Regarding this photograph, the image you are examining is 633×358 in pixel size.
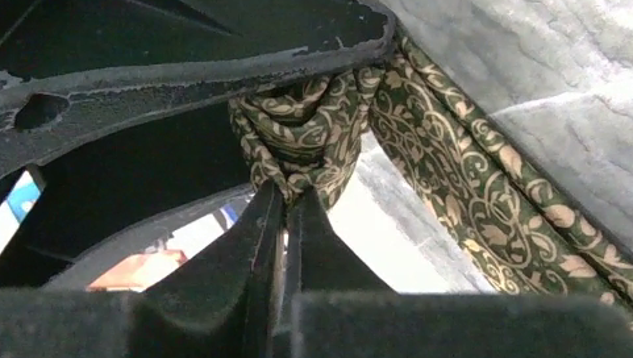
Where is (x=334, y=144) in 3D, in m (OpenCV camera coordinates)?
(0.004, -0.009, 0.139)

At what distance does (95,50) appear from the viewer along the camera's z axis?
4.49 inches

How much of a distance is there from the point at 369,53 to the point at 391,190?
0.07 metres

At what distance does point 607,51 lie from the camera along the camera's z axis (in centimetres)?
9.4

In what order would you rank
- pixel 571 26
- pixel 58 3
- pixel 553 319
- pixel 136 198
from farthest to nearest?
pixel 136 198, pixel 58 3, pixel 571 26, pixel 553 319

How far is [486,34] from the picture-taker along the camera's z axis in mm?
115

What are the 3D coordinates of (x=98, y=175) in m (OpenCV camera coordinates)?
(-0.060, -0.001, 0.158)

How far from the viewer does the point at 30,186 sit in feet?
0.50

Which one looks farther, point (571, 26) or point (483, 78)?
point (483, 78)

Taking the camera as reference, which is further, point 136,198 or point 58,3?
point 136,198

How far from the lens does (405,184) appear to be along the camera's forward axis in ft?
0.59

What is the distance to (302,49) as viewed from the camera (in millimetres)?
121

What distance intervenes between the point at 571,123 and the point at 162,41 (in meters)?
0.08

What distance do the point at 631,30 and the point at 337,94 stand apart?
0.07m

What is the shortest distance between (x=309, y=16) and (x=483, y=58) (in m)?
0.04

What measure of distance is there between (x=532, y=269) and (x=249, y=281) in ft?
0.24

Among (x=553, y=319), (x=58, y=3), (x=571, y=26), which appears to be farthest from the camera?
(x=58, y=3)

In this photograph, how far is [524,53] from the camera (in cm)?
10.9

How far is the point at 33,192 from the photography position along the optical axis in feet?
0.51

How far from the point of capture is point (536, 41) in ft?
0.35

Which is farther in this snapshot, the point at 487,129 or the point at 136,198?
the point at 136,198

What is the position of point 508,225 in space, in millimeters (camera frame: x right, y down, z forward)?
(43, 10, 129)

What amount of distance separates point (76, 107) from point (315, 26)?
0.05m
